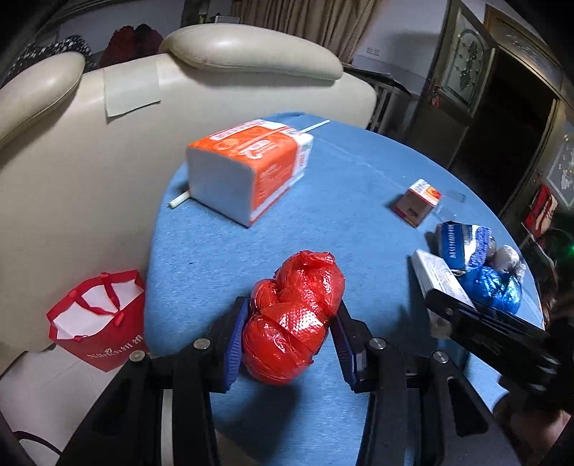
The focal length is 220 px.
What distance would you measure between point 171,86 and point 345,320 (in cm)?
46.3

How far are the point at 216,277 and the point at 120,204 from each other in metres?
0.378

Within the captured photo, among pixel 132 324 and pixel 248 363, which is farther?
pixel 132 324

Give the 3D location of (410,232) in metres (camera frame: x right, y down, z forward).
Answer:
(0.177, -0.019, 0.280)

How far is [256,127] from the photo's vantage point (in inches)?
9.42

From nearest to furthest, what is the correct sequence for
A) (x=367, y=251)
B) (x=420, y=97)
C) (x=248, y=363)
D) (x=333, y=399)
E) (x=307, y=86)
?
(x=248, y=363) < (x=333, y=399) < (x=367, y=251) < (x=307, y=86) < (x=420, y=97)

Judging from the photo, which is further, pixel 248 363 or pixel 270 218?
pixel 270 218

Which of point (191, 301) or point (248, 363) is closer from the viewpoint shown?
point (248, 363)

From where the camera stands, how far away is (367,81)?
5.011 feet

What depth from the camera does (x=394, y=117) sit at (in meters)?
1.675

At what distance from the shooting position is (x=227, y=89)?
377mm

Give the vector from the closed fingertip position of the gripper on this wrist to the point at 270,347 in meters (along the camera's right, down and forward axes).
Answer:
(-0.007, 0.009, -0.042)

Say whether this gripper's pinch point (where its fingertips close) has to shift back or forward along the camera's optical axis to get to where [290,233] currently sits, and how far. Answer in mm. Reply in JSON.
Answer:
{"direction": "forward", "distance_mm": 102}

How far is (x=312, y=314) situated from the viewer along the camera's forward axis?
0.097 m

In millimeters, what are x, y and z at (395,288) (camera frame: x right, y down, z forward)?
(113, 44, 207)

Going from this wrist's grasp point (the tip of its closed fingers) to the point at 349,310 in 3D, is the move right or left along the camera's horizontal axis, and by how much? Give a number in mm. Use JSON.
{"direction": "right", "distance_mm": 55}

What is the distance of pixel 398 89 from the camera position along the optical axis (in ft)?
4.660

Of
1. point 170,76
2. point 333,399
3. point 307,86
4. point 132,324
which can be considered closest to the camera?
point 333,399

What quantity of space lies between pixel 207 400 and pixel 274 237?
18.2 cm

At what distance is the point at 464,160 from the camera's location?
8.169ft

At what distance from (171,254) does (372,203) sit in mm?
275

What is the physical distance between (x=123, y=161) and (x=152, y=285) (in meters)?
0.328

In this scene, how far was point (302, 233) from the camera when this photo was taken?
236mm

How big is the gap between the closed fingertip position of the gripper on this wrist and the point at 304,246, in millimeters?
101

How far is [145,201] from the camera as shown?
1.370ft

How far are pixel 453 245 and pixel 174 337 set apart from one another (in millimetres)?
323

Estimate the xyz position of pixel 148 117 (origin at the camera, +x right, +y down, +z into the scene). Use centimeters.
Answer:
(-26.2, -24.5, 30.5)
